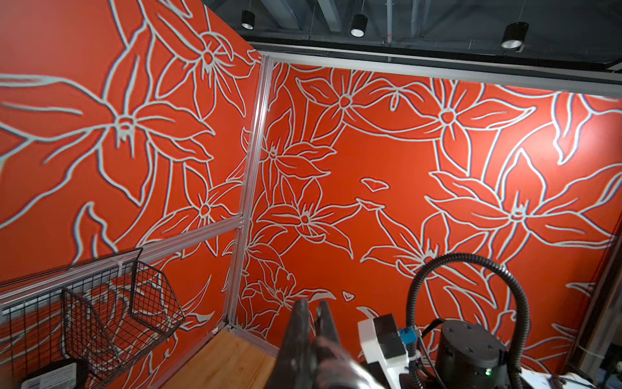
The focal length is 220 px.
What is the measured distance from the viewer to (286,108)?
0.749 m

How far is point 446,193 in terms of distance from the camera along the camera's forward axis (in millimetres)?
615

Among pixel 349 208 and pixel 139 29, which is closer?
pixel 139 29

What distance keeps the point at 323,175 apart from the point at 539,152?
56.2cm

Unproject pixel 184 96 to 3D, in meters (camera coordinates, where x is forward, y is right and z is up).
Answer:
(0.508, -0.304, 0.201)

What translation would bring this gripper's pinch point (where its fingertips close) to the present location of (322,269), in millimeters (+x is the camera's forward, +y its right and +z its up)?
(665, 29, -214)

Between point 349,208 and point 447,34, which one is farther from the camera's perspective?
point 447,34

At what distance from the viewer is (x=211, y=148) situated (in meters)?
0.623

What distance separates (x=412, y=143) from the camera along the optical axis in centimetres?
63.2

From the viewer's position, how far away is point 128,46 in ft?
1.268

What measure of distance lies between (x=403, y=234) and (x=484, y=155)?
0.957 feet

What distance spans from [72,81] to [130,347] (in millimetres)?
556

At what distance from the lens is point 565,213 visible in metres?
0.537

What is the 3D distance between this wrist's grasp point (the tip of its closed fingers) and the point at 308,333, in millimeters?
16

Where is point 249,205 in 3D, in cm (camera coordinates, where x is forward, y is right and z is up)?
(82.0, -24.5, -6.1)

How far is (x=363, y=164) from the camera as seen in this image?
2.235ft

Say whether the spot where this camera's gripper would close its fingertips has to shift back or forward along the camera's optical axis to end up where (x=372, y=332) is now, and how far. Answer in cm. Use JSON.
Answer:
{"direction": "forward", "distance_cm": 18.0}

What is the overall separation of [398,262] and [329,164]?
0.360 metres

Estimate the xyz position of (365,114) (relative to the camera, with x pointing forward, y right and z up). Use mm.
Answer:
(666, 156, 209)

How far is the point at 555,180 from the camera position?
53.7cm

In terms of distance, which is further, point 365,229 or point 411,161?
point 365,229

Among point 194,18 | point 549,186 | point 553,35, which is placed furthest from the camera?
point 553,35

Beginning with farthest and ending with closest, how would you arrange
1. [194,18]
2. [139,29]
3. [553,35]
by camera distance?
[553,35] > [194,18] > [139,29]

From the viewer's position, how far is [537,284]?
0.568 meters

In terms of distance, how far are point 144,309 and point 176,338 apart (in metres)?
0.196

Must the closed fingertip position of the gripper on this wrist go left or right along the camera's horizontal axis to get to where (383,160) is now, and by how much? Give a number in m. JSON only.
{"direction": "right", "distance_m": 0.208}

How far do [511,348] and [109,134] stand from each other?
676mm
